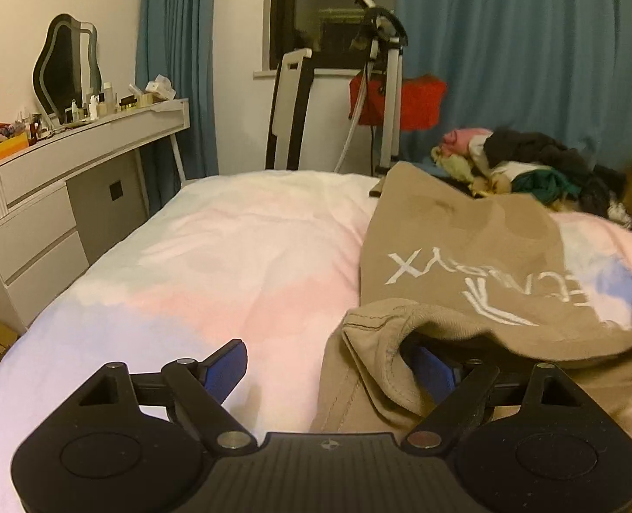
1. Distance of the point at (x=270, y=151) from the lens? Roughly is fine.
Its depth is about 134 centimeters.
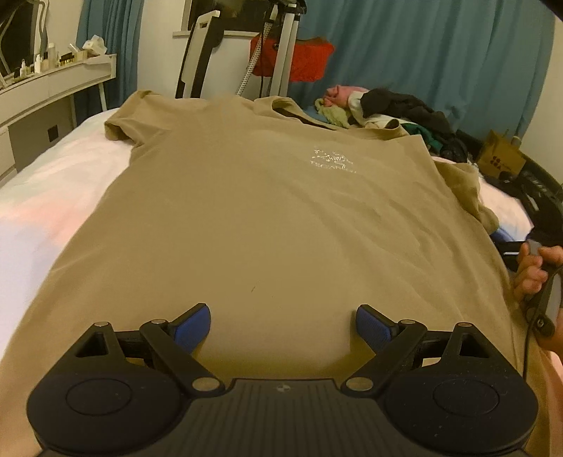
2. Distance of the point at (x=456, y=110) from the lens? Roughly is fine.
Its depth is about 114 centimeters.
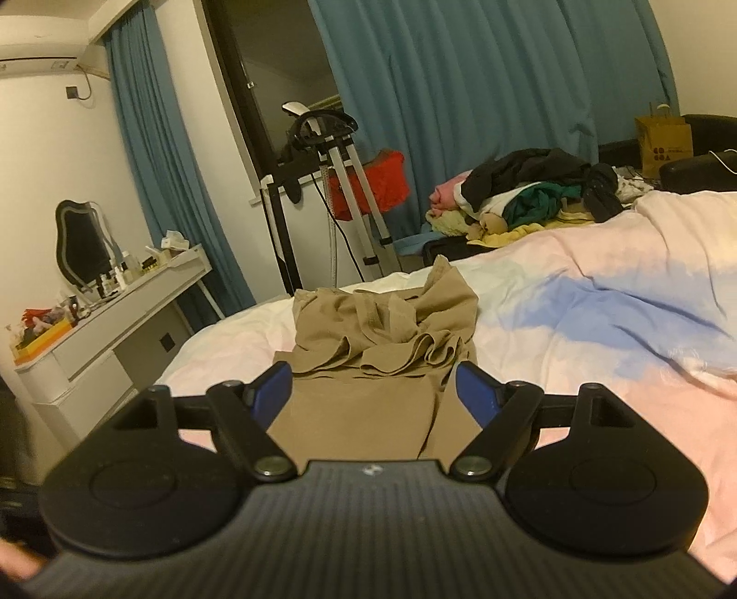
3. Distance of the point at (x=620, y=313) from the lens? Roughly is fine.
Its depth is about 33 centimeters.
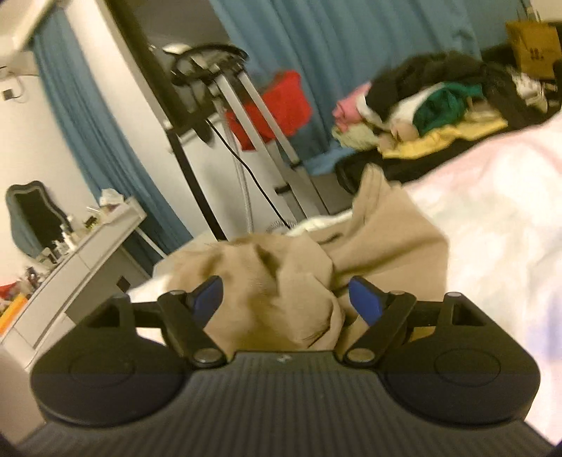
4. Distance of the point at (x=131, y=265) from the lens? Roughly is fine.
Its depth is about 157 centimeters.
